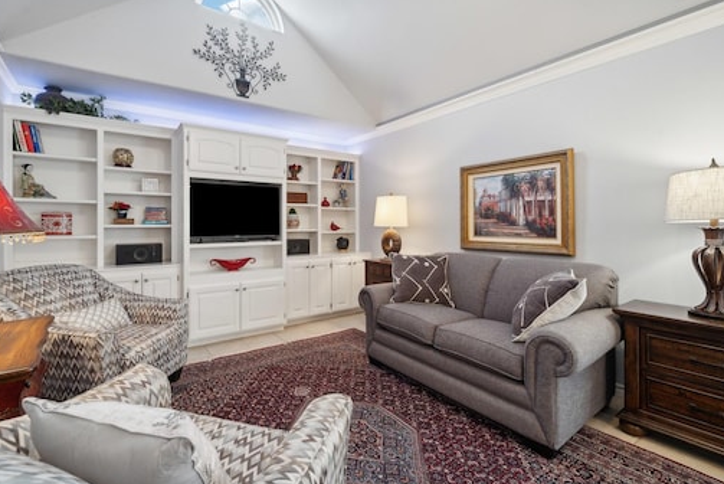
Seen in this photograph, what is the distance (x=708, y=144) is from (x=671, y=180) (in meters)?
0.45

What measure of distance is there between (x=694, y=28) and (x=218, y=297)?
4052 mm

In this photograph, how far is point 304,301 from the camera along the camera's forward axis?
4037 mm

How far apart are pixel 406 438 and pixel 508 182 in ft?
7.30

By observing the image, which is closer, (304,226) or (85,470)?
(85,470)

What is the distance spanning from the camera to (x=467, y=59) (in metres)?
3.06

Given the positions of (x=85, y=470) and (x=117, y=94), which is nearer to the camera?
(x=85, y=470)

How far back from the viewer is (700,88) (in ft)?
7.31

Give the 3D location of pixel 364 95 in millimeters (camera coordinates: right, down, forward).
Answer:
(8, -1768, 4020)

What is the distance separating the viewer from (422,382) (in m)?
2.46

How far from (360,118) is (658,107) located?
2.76 m

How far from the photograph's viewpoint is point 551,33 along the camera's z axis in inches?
103

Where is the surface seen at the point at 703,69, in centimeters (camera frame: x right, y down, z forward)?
(203, -105, 221)

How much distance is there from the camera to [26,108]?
96.3 inches

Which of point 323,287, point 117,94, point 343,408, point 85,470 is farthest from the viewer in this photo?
point 323,287

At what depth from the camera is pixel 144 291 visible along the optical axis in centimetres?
292

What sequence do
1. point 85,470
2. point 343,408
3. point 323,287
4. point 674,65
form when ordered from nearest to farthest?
point 85,470, point 343,408, point 674,65, point 323,287

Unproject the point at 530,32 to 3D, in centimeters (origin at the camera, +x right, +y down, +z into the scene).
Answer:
(126, -161, 265)

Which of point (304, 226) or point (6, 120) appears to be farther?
point (304, 226)

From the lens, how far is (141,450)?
608 mm

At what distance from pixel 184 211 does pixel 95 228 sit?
2.66 ft

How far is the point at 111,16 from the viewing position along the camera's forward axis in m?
2.51

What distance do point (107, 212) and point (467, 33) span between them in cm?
363
